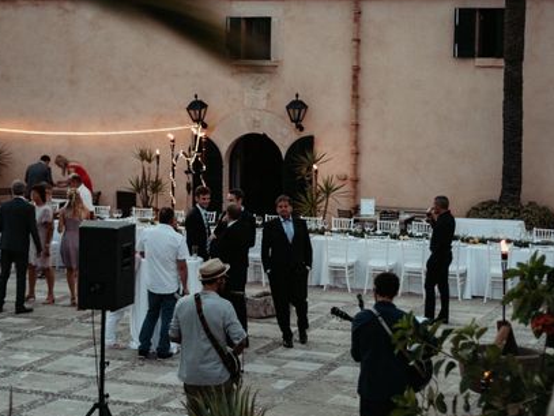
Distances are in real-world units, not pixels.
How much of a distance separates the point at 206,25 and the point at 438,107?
2411 cm

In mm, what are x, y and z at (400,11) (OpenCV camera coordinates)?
(2359, -3737, 25174)

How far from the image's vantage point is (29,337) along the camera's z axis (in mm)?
14500

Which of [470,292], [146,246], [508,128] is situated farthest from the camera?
[508,128]

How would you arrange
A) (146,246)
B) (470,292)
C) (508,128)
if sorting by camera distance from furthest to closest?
(508,128) → (470,292) → (146,246)

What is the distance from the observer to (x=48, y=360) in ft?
43.7

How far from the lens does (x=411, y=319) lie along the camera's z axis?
24.7 feet

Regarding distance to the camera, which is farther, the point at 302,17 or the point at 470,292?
the point at 302,17

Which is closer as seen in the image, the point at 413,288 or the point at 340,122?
the point at 413,288

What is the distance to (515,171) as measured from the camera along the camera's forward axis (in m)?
23.3

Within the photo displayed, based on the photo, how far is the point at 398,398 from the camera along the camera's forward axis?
7178 mm

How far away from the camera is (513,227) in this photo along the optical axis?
22.1 metres

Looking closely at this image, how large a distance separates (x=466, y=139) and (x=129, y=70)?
22.8ft

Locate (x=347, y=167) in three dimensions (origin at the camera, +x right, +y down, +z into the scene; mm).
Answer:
(1352, -781, 25234)

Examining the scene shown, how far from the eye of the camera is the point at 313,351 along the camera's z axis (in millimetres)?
14037

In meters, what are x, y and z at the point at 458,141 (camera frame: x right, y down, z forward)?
(3.39, -1.25, 24.82)

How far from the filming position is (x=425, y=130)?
2498 cm

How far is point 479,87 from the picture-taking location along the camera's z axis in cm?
2469

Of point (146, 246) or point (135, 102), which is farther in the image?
point (135, 102)

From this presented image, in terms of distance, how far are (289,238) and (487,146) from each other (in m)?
12.0

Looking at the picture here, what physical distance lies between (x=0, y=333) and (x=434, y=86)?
12.5m

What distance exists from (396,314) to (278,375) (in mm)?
4680

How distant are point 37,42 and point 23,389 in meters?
16.8
